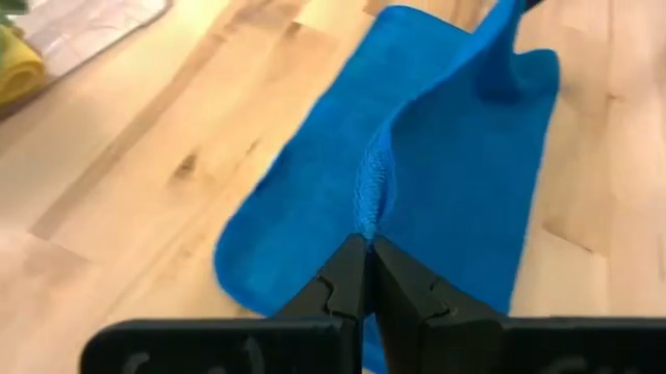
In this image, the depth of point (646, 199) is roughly 0.23m.
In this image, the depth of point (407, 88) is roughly 0.25m.
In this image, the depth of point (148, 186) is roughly 0.19m.
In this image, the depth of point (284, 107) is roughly 0.23m.
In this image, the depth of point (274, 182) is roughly 0.20m.
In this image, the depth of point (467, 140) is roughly 0.23m.
